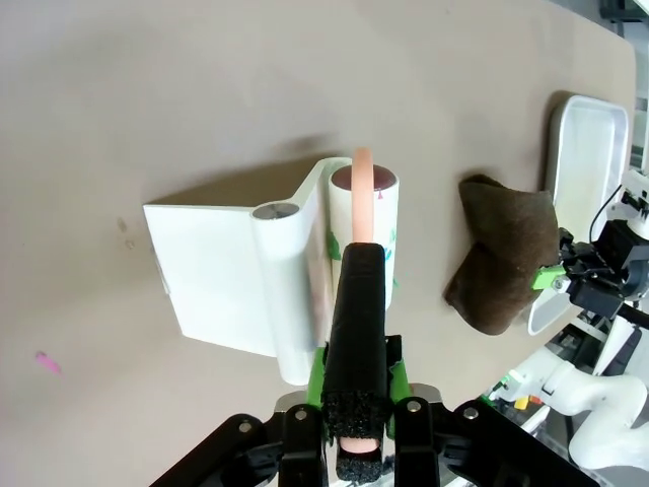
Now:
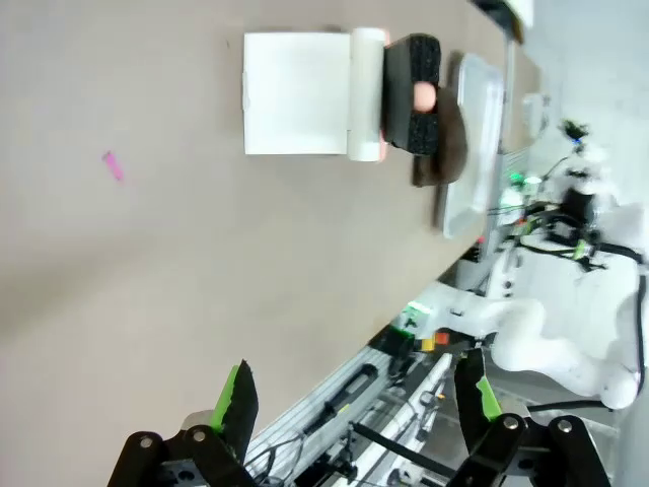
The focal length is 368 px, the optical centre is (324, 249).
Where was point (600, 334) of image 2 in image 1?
out of view
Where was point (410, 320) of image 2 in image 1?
[501, 383]
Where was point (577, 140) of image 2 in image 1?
out of view
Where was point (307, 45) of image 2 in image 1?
[210, 226]
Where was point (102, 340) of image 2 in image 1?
[82, 463]
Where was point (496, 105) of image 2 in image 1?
[626, 150]
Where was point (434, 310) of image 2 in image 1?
[526, 380]
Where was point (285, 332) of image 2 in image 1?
hidden
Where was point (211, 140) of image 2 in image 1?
[138, 328]
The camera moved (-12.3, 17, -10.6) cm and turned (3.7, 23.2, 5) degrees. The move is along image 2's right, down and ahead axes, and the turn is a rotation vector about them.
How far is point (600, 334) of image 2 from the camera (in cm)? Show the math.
In image 1: out of view, so can't triangulate
Depth ≈ 298.5 cm
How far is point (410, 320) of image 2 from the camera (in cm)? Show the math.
In image 1: (501, 383)
Lens distortion: too large to triangulate
Depth ≈ 102.2 cm
